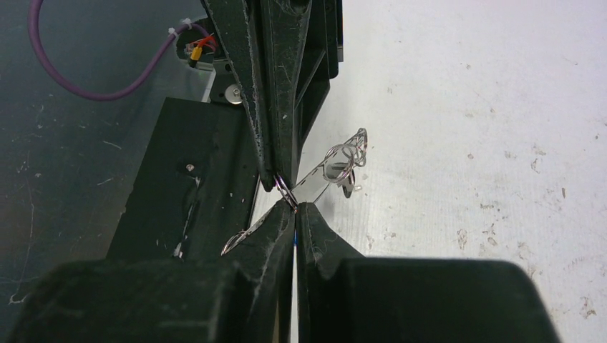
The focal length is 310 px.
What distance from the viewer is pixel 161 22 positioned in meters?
0.434

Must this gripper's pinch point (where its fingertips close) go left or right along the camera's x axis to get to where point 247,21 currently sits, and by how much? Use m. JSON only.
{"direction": "left", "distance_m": 0.020}

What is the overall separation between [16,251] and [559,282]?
0.559 metres

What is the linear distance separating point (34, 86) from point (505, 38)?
0.641 meters

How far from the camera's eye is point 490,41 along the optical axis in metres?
0.439

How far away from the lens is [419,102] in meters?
0.396

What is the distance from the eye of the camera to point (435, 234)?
1.090 ft

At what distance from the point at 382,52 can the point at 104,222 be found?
1.314ft

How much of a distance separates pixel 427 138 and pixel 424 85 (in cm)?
8.0

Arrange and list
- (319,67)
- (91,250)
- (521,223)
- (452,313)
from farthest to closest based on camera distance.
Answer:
(521,223)
(91,250)
(319,67)
(452,313)

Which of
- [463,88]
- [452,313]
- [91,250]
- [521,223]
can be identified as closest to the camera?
[452,313]

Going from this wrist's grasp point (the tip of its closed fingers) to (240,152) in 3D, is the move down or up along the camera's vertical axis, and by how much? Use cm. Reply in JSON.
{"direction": "up", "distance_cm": 4.0}

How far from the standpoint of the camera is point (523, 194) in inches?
13.87

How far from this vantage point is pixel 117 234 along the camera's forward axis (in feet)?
1.060

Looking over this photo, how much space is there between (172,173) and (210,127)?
0.229 ft

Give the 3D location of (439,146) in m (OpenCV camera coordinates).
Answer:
(0.166, -0.029, 0.373)

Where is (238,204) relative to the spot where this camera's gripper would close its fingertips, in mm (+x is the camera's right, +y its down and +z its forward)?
(-65, 18, 191)

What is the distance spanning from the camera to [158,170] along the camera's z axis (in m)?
0.350

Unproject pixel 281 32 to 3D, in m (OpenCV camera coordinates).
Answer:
(-0.008, -0.058, 0.130)

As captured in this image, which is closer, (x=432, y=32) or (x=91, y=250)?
(x=91, y=250)

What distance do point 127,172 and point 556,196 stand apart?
0.491 m

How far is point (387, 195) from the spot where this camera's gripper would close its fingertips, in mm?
222

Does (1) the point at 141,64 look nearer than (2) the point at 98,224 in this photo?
No

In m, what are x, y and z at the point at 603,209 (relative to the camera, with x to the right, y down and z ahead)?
(0.342, 0.043, 0.348)

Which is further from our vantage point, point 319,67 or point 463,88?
point 463,88

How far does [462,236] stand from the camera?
33.2 cm

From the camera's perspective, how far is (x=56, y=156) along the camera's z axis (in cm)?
35.5
